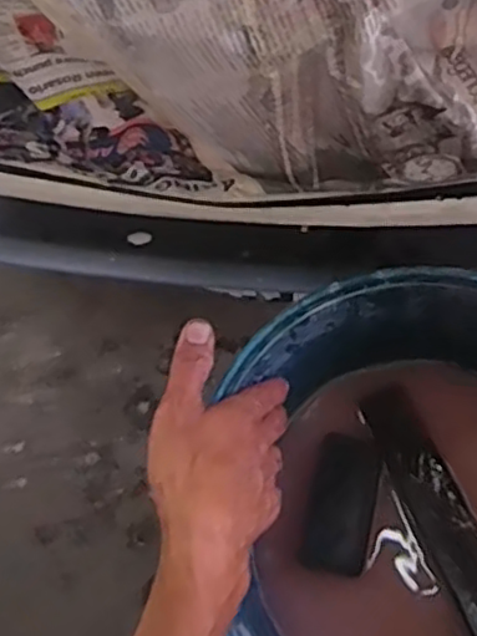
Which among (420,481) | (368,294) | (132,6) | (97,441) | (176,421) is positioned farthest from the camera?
(97,441)

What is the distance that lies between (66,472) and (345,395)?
370 mm

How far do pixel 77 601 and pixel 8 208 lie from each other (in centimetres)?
40.7

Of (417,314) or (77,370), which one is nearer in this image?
(417,314)

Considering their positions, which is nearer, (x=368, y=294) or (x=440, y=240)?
(x=368, y=294)

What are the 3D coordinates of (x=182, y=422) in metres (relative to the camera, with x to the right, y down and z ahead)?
(-0.033, 0.062, 0.482)

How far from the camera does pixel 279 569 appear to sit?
640 mm

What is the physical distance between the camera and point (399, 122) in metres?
0.421

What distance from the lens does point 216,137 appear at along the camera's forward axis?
485mm

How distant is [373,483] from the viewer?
62.9 cm

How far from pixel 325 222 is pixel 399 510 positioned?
0.252m

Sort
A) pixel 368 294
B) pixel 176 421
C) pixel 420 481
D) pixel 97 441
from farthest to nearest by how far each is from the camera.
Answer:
pixel 97 441 → pixel 420 481 → pixel 368 294 → pixel 176 421

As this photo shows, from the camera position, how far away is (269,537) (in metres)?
0.650

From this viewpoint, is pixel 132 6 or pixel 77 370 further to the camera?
pixel 77 370

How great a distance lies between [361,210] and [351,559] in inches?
11.40

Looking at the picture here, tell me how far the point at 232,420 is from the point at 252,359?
61 mm

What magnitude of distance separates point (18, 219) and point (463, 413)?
45.9cm

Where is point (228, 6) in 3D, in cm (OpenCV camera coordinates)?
(-0.5, -15.2, 35.2)

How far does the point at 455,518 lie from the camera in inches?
24.26

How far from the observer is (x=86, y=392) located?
912mm

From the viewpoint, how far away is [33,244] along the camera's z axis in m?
0.756

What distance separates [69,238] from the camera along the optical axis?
74.5 cm

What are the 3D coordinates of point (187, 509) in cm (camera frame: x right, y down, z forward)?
(-2.7, 10.5, 44.9)
